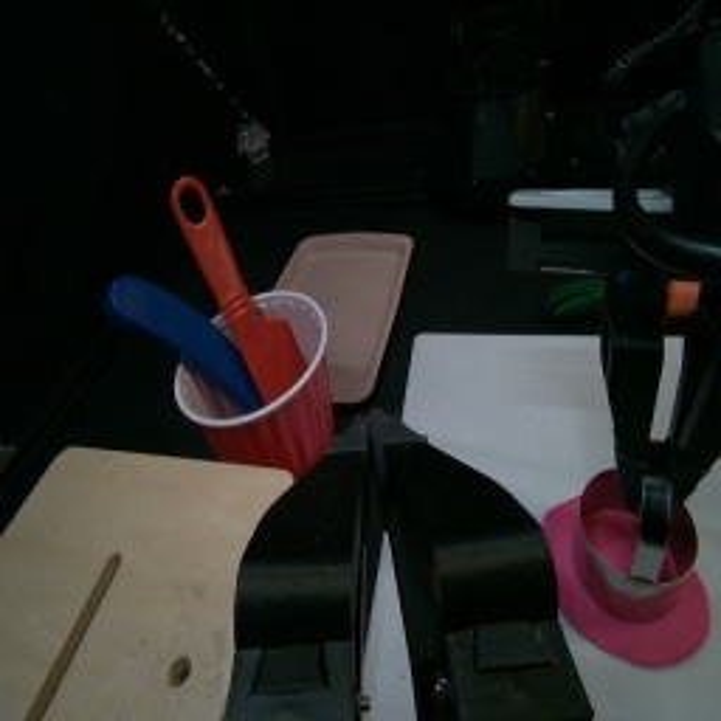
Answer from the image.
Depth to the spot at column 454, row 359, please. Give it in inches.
Somewhere near 15.4 inches.
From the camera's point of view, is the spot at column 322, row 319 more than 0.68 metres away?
No.
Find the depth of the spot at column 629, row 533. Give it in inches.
Looks like 9.1 inches.
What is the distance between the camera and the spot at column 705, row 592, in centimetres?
About 23.4 centimetres.
